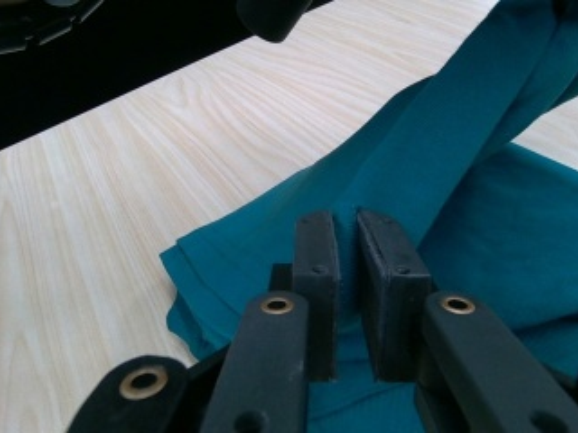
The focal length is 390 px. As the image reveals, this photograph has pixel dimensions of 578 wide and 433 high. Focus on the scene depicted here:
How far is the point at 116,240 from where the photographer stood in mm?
274

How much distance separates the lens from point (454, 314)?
0.066 meters

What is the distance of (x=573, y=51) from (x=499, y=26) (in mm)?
28

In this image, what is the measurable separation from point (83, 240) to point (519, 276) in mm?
274

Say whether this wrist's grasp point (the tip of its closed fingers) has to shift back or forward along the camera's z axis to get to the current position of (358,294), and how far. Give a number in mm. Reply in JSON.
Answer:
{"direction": "back", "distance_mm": 18}

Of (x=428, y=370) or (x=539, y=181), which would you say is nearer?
(x=428, y=370)

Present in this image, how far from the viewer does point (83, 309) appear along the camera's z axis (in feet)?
0.787

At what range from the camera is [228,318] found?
207 millimetres

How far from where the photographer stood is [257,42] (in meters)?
0.448

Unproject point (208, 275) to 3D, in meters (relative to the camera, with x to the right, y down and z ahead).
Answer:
(-0.045, 0.033, 0.224)

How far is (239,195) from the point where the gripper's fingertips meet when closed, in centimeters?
17.6

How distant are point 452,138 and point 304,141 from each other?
0.180 meters

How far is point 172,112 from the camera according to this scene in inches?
14.79

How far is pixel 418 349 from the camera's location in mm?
74

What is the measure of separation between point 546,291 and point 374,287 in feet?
0.481

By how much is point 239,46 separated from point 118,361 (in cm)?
36.3

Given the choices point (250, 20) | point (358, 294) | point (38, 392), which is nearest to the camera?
point (358, 294)

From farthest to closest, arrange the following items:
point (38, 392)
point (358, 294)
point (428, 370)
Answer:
1. point (38, 392)
2. point (358, 294)
3. point (428, 370)

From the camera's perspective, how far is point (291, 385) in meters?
0.052

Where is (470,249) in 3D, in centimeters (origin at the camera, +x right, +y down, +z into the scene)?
(9.8, 1.8, 20.6)

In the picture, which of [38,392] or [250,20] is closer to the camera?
[250,20]

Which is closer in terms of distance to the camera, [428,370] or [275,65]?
[428,370]

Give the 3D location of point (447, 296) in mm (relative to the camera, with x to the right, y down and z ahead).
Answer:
(30, 15, 72)

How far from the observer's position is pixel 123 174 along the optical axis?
326 mm

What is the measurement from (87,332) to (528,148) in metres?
0.297

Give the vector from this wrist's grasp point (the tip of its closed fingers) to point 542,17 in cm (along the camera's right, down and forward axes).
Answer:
(7.9, -8.0, 2.6)

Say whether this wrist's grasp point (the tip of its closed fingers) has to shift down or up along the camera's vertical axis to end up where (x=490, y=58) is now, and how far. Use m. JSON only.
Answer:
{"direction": "up", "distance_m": 0.064}
